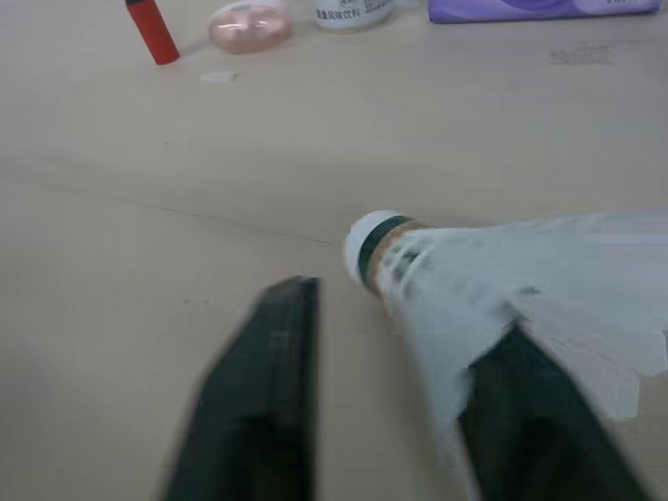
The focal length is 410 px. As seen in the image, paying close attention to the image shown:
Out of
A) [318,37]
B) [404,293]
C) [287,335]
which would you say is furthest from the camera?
[318,37]

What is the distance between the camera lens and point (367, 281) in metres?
0.119

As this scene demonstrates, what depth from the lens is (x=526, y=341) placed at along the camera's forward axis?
6.6cm

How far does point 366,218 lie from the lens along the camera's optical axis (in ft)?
0.425

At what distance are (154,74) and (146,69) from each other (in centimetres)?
1.7

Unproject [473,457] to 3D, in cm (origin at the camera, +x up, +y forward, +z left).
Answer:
(-3.3, 6.5, -2.2)

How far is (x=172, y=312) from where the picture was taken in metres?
0.149

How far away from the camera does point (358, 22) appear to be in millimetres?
287

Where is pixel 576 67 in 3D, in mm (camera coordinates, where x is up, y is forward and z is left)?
(96, 209, -126)

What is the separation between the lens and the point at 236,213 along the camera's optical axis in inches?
7.07

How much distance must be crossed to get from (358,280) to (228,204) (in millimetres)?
89

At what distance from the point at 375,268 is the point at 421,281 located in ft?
0.066

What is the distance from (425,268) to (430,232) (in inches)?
0.70

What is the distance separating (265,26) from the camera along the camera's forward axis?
292 mm

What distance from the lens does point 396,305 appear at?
0.104 metres

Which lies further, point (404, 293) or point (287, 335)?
point (404, 293)

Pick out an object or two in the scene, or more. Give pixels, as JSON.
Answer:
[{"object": "white shuttlecock", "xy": [501, 276]}]

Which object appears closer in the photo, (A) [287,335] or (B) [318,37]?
(A) [287,335]
